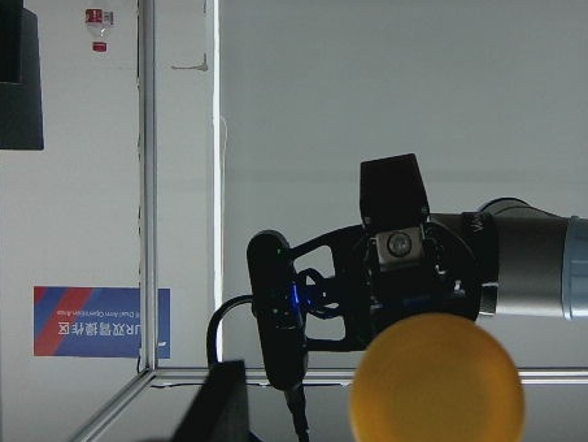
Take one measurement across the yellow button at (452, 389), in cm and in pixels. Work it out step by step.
Actual size ~ 3.8 cm
Opposite edges: (352, 389), (522, 389)
Size in the image = 522 - 352 = 170 px
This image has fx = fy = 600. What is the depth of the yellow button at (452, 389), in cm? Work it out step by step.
Depth = focal length * actual size / size in the image = 600 * 3.8 / 170 = 13.4 cm
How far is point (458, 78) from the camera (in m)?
2.50
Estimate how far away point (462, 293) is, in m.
0.31
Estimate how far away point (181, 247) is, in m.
2.58
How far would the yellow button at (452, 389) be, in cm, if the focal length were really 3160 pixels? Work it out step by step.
Depth = focal length * actual size / size in the image = 3160 * 3.8 / 170 = 70.6 cm
